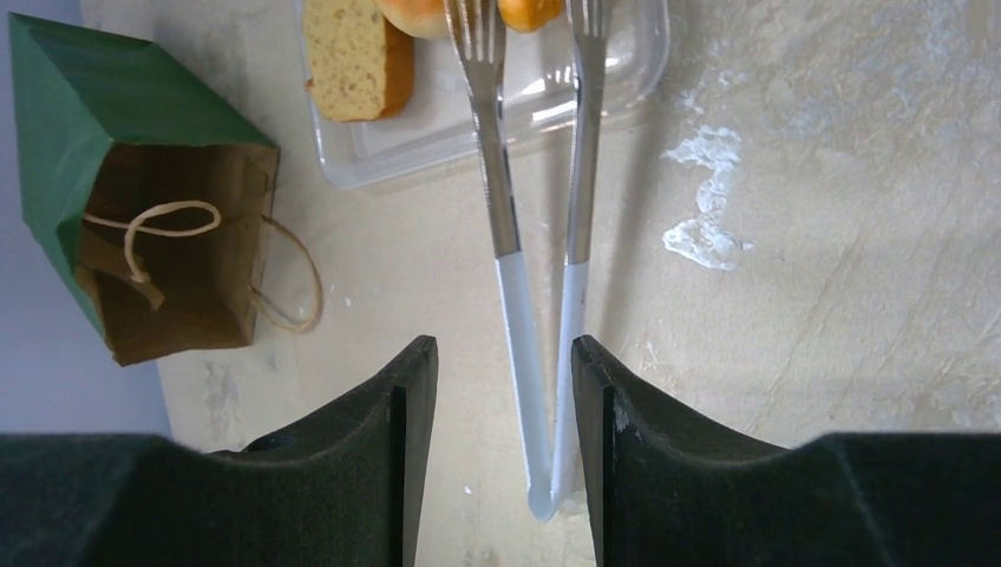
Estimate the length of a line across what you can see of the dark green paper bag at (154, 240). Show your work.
True span ≈ 29.3 cm
Endpoints: (140, 40), (163, 355)
Apparent span = √((163 − 140)² + (355 − 40)²) = 316 px
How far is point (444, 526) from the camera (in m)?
0.363
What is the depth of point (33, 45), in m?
0.401
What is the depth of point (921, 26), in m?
0.165
